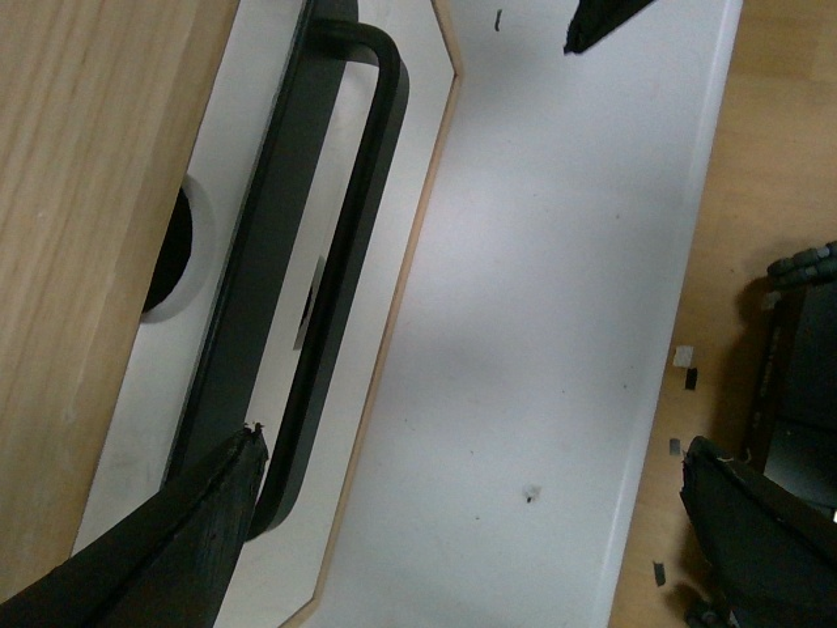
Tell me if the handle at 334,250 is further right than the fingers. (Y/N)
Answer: N
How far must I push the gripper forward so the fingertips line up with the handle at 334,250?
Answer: 78 mm
